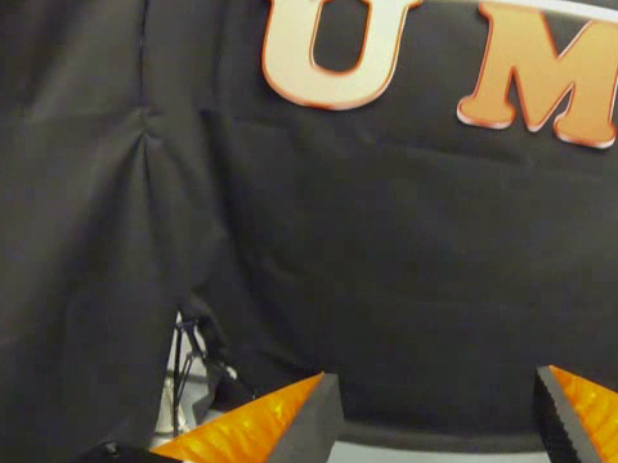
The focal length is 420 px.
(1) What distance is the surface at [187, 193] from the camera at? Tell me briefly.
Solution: It's about 91.6 centimeters away.
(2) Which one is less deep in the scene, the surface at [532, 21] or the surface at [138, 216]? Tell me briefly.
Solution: Should be the surface at [532, 21].
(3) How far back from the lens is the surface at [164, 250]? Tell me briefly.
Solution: About 91.7 centimeters.
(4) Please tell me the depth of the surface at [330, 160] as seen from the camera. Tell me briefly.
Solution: Depth: 80.6 centimeters.
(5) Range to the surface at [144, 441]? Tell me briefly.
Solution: 84.8 centimeters or so.
